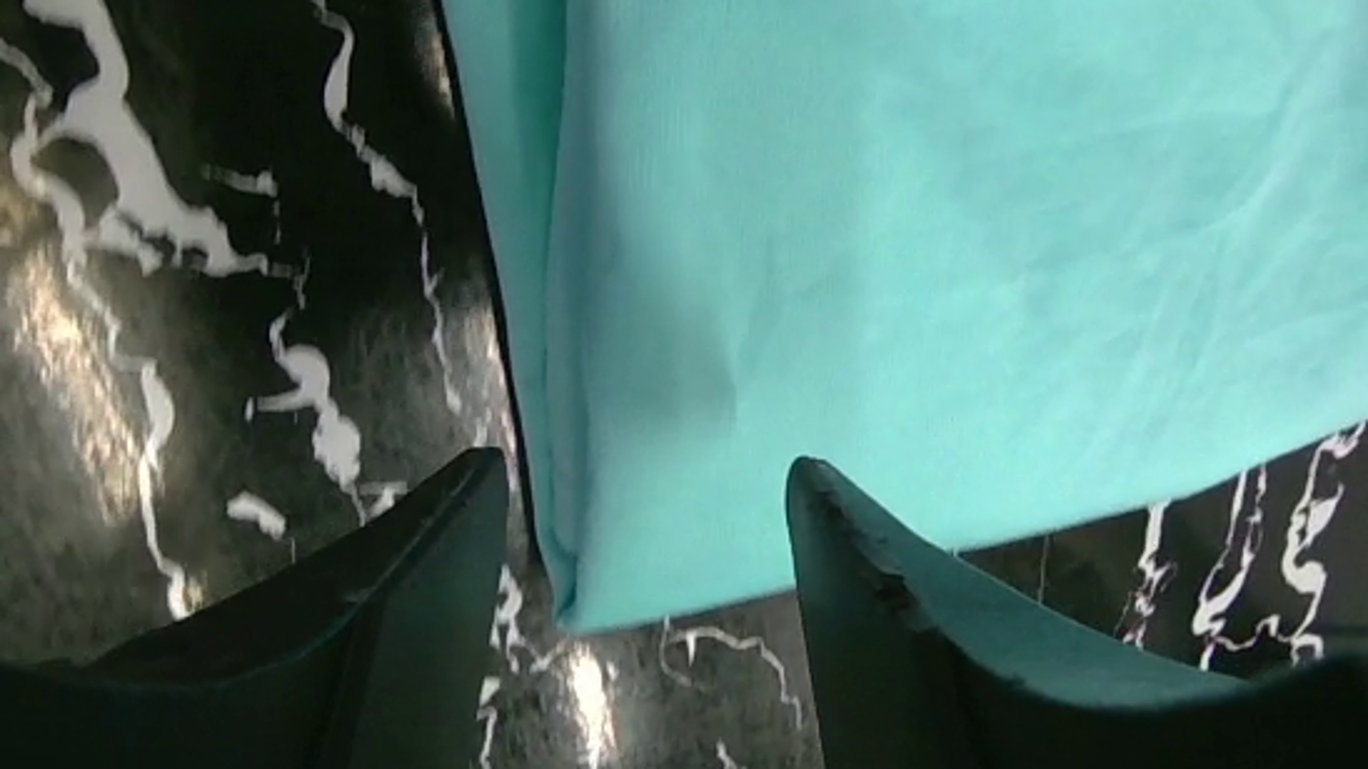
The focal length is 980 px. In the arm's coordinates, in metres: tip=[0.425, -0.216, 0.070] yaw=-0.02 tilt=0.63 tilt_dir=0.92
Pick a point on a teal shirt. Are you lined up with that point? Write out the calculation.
Teal shirt: pixel (957, 151)
Going straight down, the gripper lands at: (599, 426)
Error right in the image: about 0.076 m
Error up in the image: about 0.043 m
Image right, in the arm's axes = (cos(yaw), sin(yaw)) = (cos(-0.02), sin(-0.02)) = (1.000, -0.020)
Image up, in the arm's axes = (-sin(yaw), cos(yaw)) = (0.020, 1.000)
Move = error right * image right + error up * image up = 0.076 * (1.000, -0.020) + 0.043 * (0.020, 1.000) = (0.077, 0.041) m
New position = tip + move = (0.425, -0.216) + (0.077, 0.041) = (0.502, -0.175) m
Length of the move = sqrt(0.077^2 + 0.041^2) = 0.087 m
Lined up (within 0.02 m)? 0.087 >= 0.02, so no
